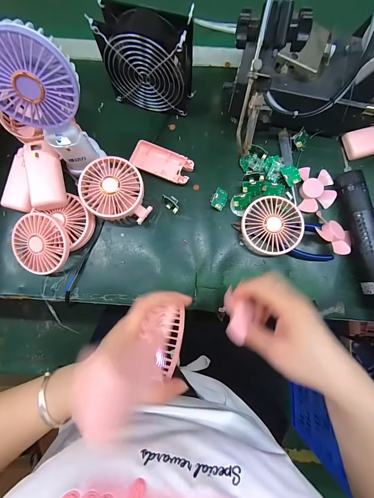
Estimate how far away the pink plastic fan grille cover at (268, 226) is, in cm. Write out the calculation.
Opposite edges: (240, 226), (304, 226)
Real size ≈ 9.5 cm
Size in pixels = 304 - 240 = 64 px
Focal length ≈ 240 px
Depth = focal length * real size / size in pixels = 240 * 9.5 / 64 = 35.6 cm
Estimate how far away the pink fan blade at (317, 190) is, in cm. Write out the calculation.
Opposite edges: (308, 167), (308, 213)
Real size ≈ 7.1 cm
Size in pixels = 213 - 167 = 46 px
Depth = focal length * real size / size in pixels = 240 * 7.1 / 46 = 37.0 cm
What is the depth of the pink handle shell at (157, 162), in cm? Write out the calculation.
Opposite edges: (134, 149), (191, 172)
Real size ≈ 9.9 cm
Size in pixels = sqrt((191 - 134)^2 + (172 - 149)^2) = 61 px
Depth = focal length * real size / size in pixels = 240 * 9.9 / 61 = 39.0 cm
